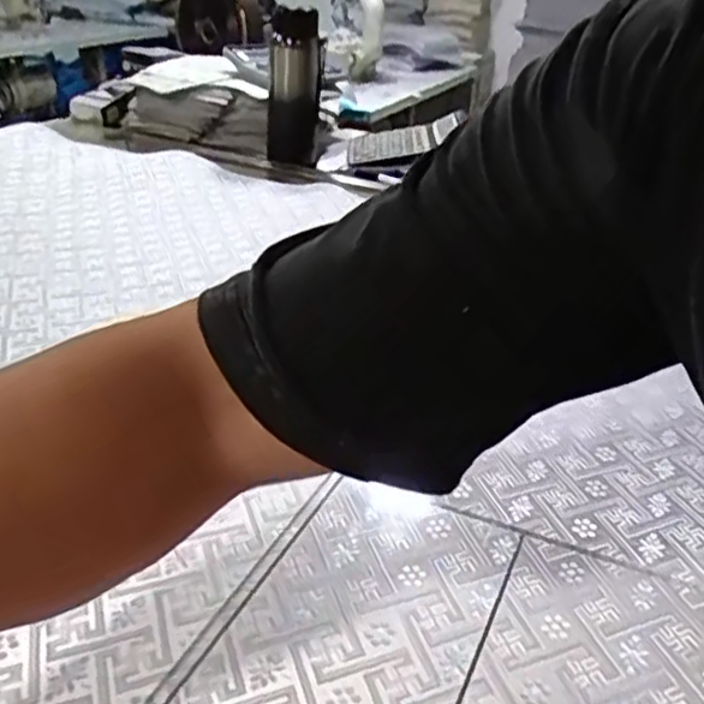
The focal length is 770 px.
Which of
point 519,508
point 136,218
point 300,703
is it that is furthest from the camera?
point 136,218

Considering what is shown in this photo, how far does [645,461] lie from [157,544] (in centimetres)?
39.2

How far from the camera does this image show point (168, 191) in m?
1.035

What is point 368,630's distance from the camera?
409mm

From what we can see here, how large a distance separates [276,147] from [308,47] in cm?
16.2

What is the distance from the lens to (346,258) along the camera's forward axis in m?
0.285

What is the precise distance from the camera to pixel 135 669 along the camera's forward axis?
381 millimetres

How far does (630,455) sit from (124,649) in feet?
1.231

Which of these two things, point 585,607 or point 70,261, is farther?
point 70,261

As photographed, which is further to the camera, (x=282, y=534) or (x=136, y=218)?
(x=136, y=218)

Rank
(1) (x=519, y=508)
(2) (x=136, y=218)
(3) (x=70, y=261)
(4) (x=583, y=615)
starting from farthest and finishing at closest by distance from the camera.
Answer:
(2) (x=136, y=218) → (3) (x=70, y=261) → (1) (x=519, y=508) → (4) (x=583, y=615)

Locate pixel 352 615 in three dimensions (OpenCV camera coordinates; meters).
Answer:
(0.000, 0.144, 0.417)

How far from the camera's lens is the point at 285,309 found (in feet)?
0.938

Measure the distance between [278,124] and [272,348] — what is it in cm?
102.9

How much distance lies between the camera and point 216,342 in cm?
29.5

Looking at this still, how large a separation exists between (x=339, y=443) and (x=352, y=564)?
0.190 metres

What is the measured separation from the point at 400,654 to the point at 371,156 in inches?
39.32

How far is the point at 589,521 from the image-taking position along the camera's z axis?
501 mm

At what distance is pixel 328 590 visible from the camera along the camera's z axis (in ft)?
1.421

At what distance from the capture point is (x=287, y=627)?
0.409 metres

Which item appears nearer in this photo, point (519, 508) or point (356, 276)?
point (356, 276)

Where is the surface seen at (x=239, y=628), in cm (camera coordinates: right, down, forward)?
(-6.0, 14.7, 40.7)

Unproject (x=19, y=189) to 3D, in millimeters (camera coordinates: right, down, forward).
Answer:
(-435, -213, 1009)
